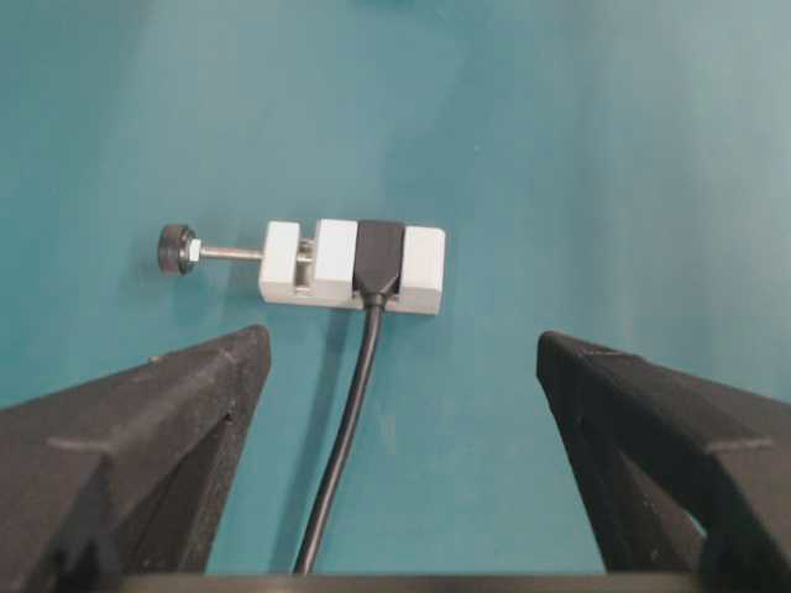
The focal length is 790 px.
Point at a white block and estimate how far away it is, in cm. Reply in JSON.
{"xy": [334, 243], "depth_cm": 26.5}
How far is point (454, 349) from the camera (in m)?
0.282
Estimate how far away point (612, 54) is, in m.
0.340
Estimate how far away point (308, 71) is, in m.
0.331
